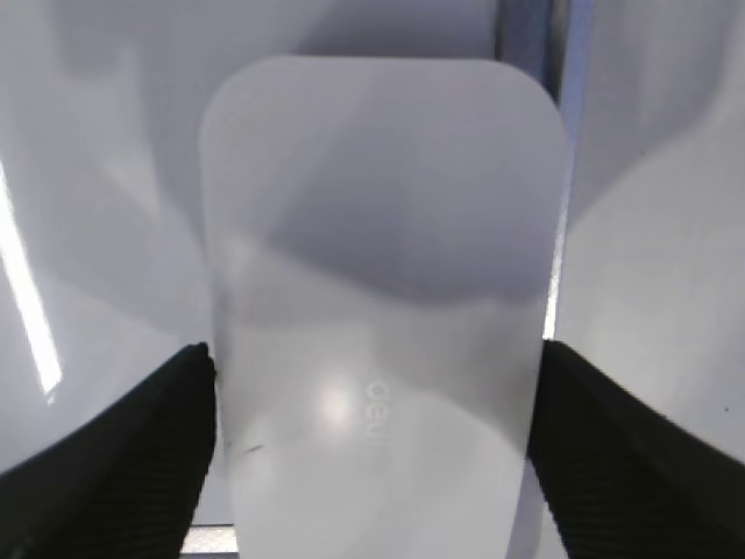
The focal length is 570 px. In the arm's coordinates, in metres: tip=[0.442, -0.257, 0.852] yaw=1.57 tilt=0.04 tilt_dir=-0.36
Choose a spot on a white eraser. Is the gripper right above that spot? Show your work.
White eraser: at (378, 292)
Spot straight below the gripper: (369, 378)
Error right in the image ≈ 0.001 m
Error up in the image ≈ 0.026 m
Image right, in the arm's axes = (cos(yaw), sin(yaw)) = (cos(1.57), sin(1.57)) = (0.001, 1.000)
Image up, in the arm's axes = (-sin(yaw), cos(yaw)) = (-1.000, 0.001)
Move = error right × image right + error up × image up = 0.001 × (0.001, 1.000) + 0.026 × (-1.000, 0.001) = (-0.026, 0.001) m
Target = tip + move = (0.442, -0.257) + (-0.026, 0.001) = (0.416, -0.256) m
Length of the move = √((-0.026)² + 0.001²) = 0.026 m
Lined up (within 0.02 m)? 0.026 ≥ 0.02, so no
